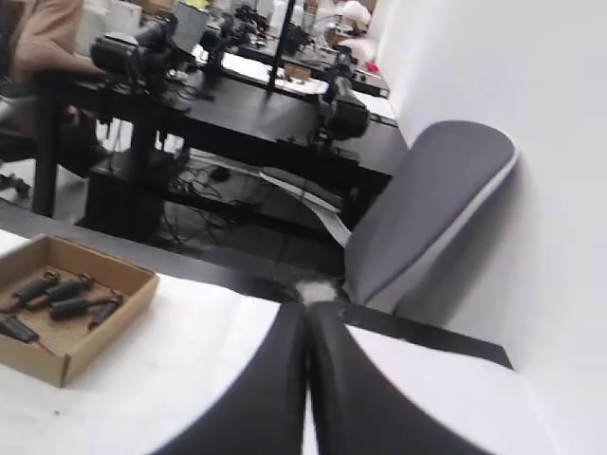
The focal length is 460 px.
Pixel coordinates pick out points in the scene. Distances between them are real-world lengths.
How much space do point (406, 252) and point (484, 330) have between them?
186 millimetres

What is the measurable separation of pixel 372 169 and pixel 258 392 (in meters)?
1.343

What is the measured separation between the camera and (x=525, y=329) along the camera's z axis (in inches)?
25.62

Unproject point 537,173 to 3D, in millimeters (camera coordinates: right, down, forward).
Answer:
(375, -52, 753)

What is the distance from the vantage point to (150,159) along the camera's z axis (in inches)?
79.81

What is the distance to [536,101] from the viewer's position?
0.837 meters

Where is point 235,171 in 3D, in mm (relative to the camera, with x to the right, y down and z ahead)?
(-454, -238, 3119)

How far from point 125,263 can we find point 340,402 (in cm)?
53.8

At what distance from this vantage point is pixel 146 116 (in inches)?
54.90

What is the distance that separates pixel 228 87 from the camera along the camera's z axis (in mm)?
1941

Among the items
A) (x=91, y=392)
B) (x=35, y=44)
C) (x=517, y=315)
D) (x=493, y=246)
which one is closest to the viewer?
(x=91, y=392)

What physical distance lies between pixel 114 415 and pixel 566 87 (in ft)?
2.524

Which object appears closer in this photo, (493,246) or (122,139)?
(493,246)

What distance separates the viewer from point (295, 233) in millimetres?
2508

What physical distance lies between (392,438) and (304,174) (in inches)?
52.40

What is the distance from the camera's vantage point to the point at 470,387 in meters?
0.614

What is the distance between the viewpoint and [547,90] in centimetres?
80.7

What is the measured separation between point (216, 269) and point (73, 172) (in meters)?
1.979

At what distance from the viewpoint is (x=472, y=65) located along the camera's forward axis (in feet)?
4.227

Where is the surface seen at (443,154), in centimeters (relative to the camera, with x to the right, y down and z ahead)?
(30.9, -11.6, 103.2)

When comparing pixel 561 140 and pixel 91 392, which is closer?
pixel 91 392

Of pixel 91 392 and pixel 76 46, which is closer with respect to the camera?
pixel 91 392

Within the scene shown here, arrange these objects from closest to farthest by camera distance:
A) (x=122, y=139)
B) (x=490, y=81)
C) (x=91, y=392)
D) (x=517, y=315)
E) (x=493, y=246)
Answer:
(x=91, y=392) < (x=517, y=315) < (x=493, y=246) < (x=490, y=81) < (x=122, y=139)
